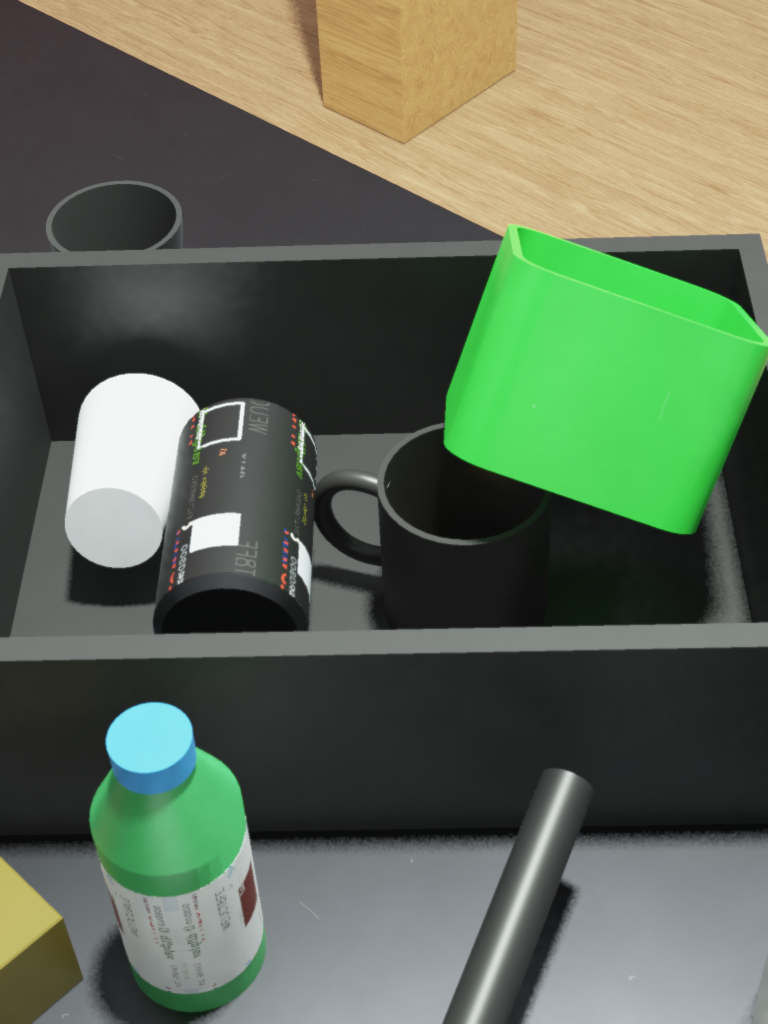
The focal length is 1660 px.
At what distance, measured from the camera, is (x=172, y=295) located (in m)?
0.825

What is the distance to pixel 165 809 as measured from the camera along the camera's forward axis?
58.4cm

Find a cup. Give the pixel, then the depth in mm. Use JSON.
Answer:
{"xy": [125, 468], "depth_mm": 779}

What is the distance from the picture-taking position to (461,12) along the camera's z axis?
239.4cm

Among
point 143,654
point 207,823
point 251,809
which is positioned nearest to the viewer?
point 207,823

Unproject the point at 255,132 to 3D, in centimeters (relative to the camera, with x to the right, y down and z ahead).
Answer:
(-8.6, -25.3, 110.5)

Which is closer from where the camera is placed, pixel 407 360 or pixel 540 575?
pixel 540 575

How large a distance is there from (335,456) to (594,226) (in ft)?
4.869

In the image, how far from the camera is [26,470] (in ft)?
2.759

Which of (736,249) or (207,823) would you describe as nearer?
(207,823)

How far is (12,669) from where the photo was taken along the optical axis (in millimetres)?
643

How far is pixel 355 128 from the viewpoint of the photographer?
247.6 centimetres

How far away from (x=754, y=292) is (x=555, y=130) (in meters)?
1.738

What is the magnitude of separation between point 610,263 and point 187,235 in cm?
34.1

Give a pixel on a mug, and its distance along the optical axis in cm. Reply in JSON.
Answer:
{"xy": [449, 510], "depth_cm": 81.2}

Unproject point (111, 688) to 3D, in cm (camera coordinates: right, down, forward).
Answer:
(-10.7, 6.9, 65.1)

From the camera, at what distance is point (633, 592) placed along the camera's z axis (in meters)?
0.807

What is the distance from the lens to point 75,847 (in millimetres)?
720

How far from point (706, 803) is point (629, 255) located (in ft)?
0.881
